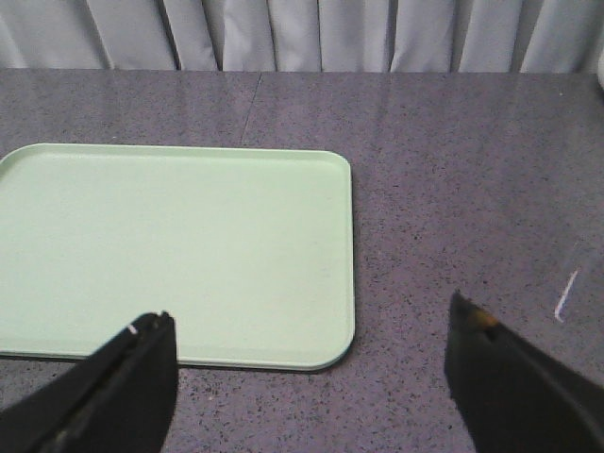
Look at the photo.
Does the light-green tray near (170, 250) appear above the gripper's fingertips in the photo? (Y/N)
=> Y.
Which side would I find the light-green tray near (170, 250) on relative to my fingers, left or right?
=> Pretty sure it's left.
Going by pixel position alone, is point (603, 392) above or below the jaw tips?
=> In the image, point (603, 392) is below the jaw tips.
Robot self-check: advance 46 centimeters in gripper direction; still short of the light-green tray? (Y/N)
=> N
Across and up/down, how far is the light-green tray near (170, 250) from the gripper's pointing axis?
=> The gripper should go 11.9 centimeters to the left and 10.2 centimeters down.
